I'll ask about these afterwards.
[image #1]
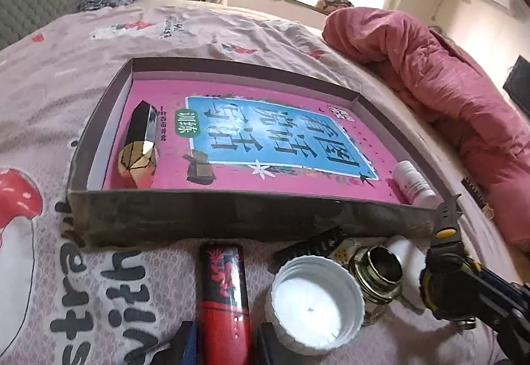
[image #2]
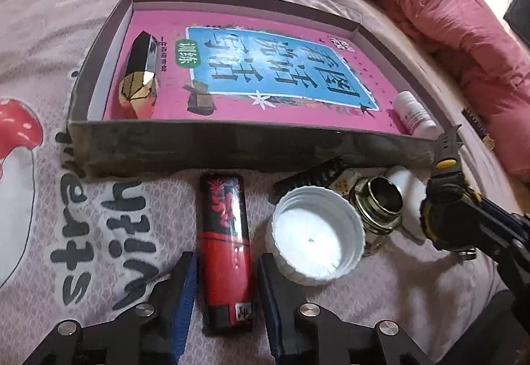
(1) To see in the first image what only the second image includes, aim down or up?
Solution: down
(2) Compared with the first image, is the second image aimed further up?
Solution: no
